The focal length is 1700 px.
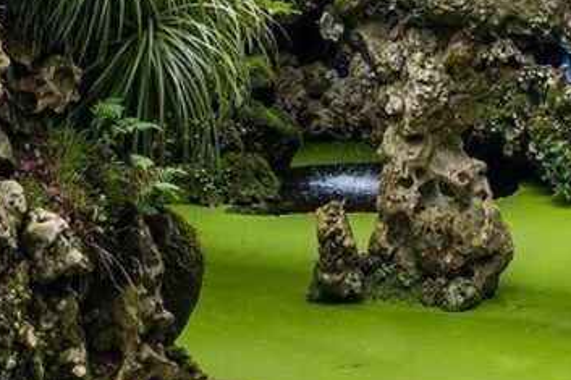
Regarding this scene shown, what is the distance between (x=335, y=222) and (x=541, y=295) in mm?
1449

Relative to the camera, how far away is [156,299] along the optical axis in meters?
6.91

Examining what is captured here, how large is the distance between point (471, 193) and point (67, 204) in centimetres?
531

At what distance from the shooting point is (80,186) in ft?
21.4

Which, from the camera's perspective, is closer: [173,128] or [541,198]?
[173,128]

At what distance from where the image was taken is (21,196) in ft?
19.5

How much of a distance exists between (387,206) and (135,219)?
15.4ft

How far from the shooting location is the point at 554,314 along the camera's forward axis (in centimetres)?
1081

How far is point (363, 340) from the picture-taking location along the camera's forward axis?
10.4 metres

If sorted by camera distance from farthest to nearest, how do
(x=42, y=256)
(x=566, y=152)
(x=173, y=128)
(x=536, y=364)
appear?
(x=566, y=152) → (x=536, y=364) → (x=173, y=128) → (x=42, y=256)

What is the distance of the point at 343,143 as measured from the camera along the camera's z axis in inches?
601

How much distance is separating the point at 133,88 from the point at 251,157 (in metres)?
7.30

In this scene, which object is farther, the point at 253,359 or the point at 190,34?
the point at 253,359

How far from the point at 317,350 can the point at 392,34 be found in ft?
9.31

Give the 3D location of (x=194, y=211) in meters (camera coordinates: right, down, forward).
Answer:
(-0.71, 0.17, 13.42)

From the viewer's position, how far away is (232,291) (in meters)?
11.3

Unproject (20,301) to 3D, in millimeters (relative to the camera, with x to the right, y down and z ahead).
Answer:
(-897, 377, 5784)

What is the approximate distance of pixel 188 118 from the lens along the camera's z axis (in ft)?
22.7

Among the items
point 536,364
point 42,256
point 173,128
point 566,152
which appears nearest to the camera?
point 42,256

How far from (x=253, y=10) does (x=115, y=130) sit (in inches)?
35.6

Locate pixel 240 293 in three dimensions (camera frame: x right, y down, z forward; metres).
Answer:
(-0.30, 0.68, 11.26)

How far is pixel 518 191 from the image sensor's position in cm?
1388
